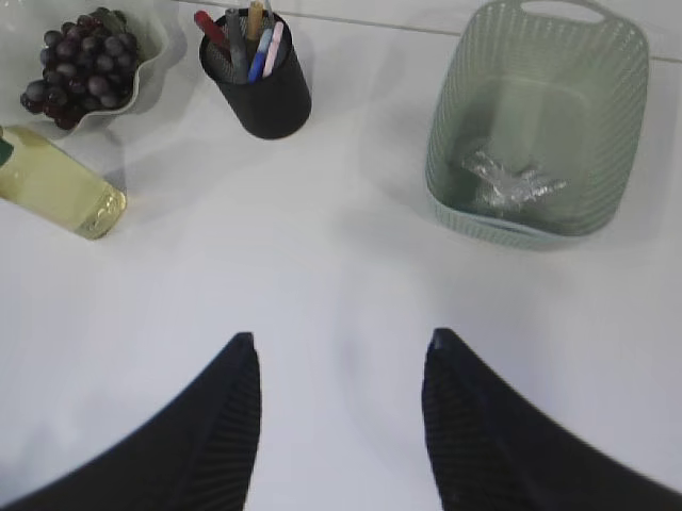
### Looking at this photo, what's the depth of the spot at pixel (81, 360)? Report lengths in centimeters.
50.2 cm, roughly.

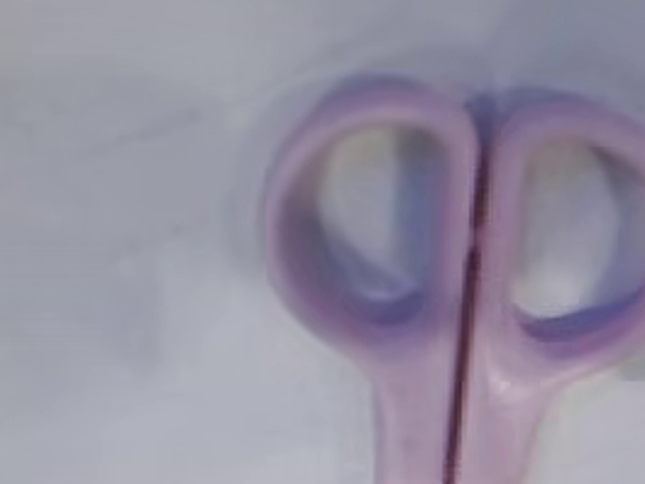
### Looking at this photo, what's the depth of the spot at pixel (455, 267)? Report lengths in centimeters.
14.5 cm, roughly.

